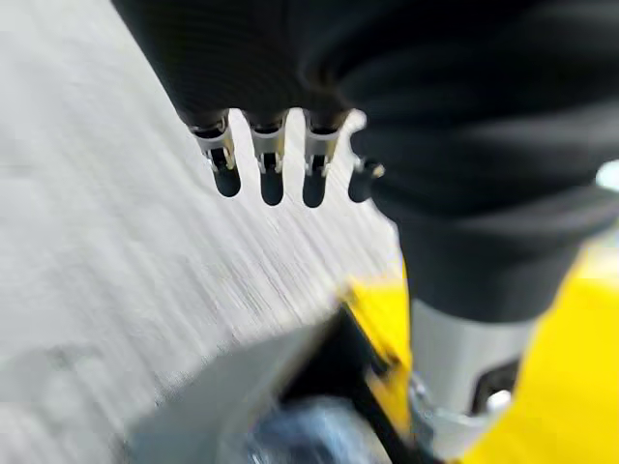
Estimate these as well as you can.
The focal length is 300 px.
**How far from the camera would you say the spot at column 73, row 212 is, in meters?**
about 0.551 meters

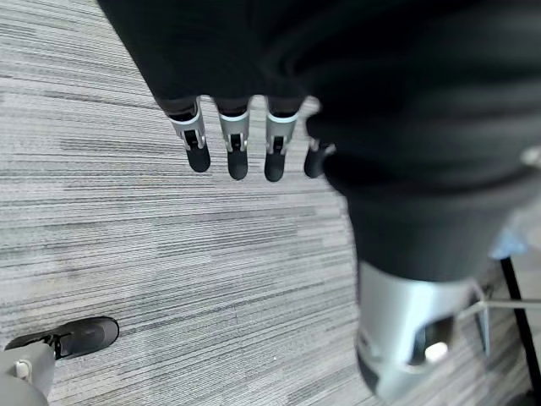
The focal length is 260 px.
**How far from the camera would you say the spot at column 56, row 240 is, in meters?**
about 0.517 meters

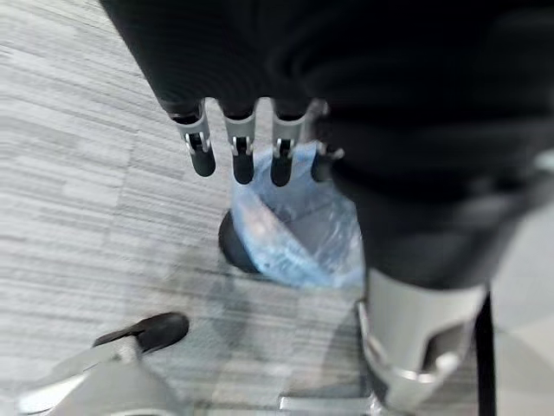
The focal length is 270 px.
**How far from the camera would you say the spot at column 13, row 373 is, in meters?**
about 0.468 meters

